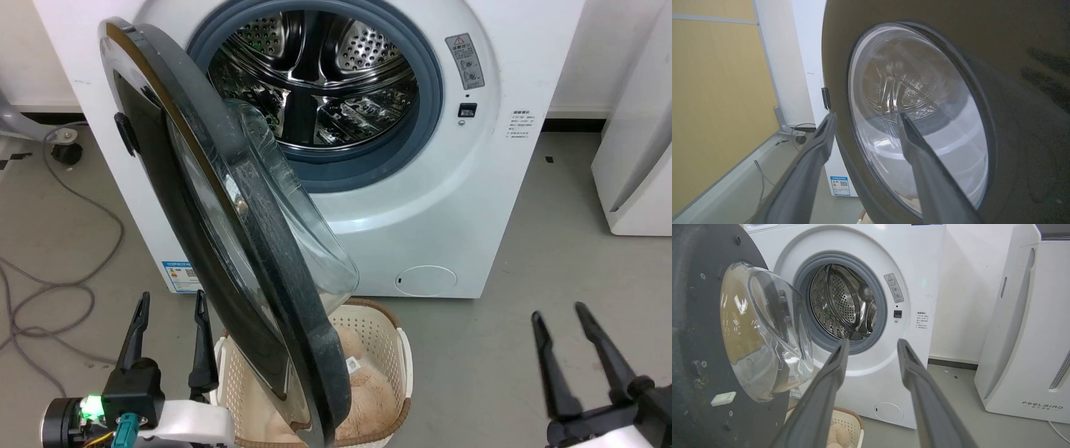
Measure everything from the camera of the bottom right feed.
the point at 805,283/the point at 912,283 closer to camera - The point at 912,283.
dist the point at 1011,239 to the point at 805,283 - 78.2 cm.
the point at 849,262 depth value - 42.0 cm.
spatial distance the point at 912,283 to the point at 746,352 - 36.0 cm.
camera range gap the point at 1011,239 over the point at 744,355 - 34.3 cm.
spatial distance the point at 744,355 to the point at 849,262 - 33.2 cm.
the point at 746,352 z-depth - 21.2 cm.
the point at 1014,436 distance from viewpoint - 55.6 cm.
